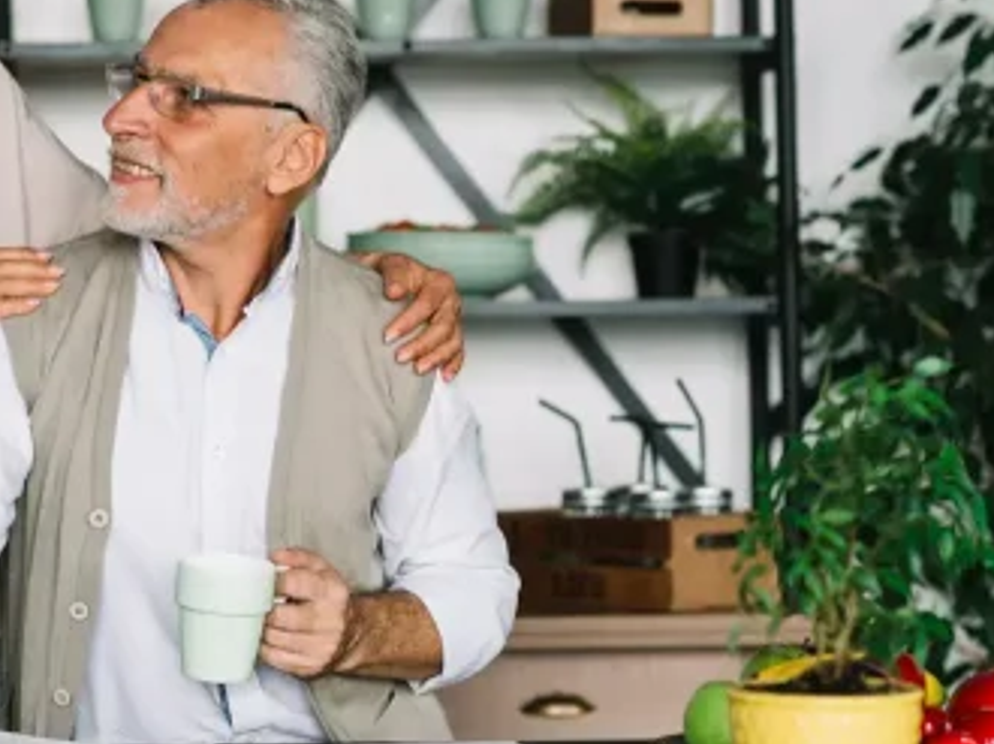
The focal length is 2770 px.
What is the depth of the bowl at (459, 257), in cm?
423.0
